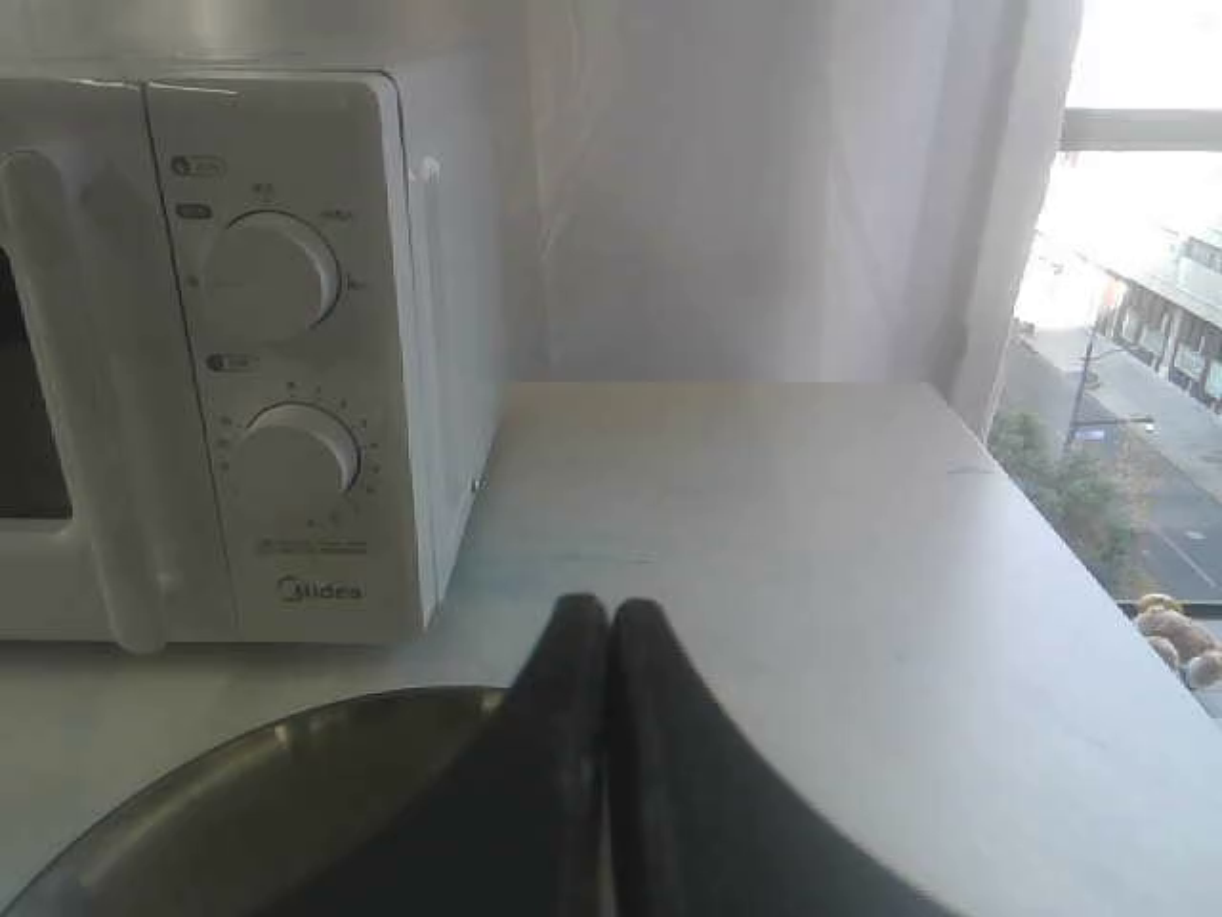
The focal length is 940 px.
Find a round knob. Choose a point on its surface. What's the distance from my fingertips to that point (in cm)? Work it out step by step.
Where the fingertips would meet: pixel (604, 668), depth ≈ 12.0 cm
Round knob: pixel (270, 272), depth ≈ 34.6 cm
Forward = object depth − fingertip depth = 34.6 − 12.0 = 22.6 cm
Right of the fingertips ≈ -12.3 cm
Down from the fingertips ≈ -8.5 cm
Total distance = √(forward² + right² + down²) = √(22.6² + (-12.3)² + (-8.5)²) = 27.1 cm
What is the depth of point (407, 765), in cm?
37.2
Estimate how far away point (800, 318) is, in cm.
81.0
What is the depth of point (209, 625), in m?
0.426
